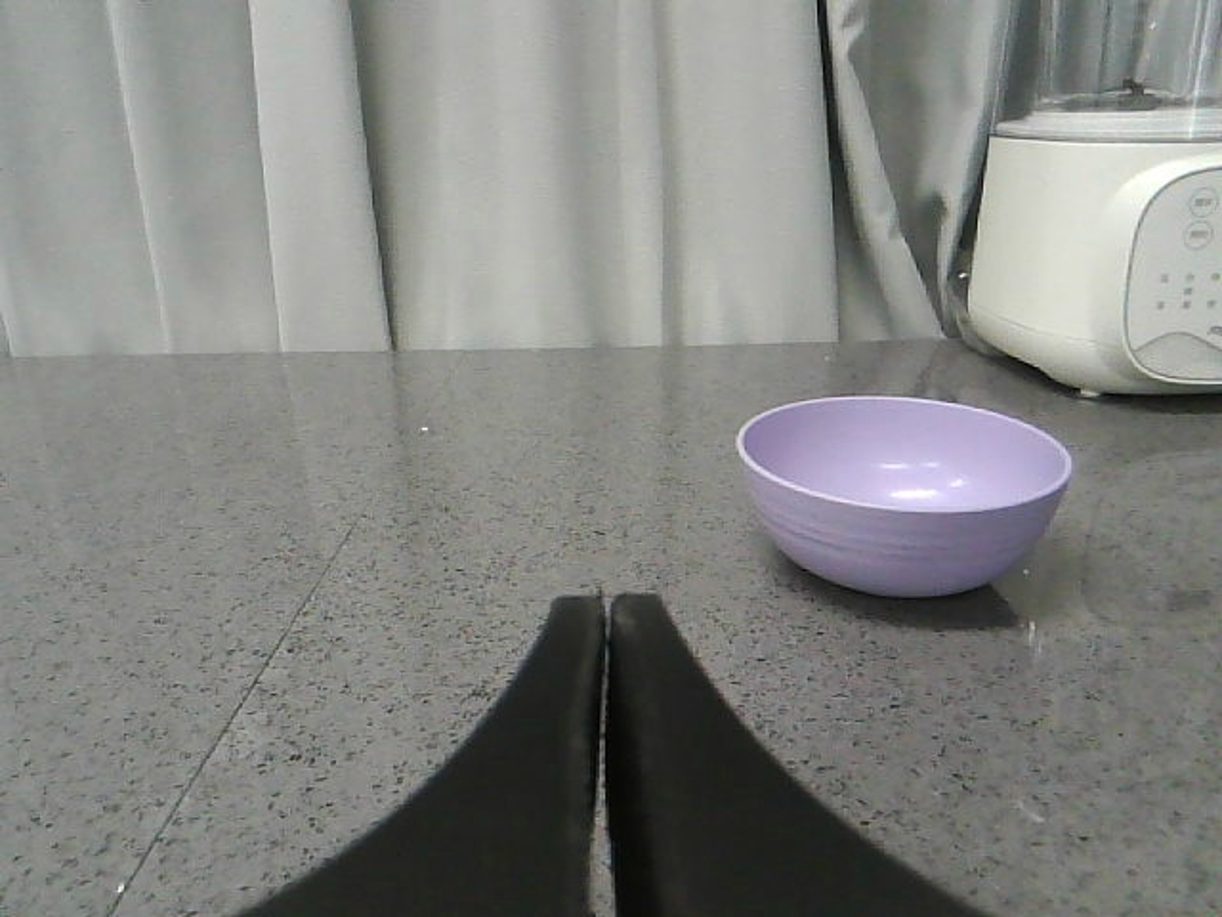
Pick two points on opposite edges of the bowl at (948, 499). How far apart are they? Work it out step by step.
True size ≈ 11.5 cm
Endpoints: (748, 490), (1057, 504)
Size in pixels = √((1057 − 748)² + (504 − 490)²) = 309 px
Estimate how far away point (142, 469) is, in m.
0.56
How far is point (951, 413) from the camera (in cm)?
45.3
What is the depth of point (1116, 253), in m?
0.57
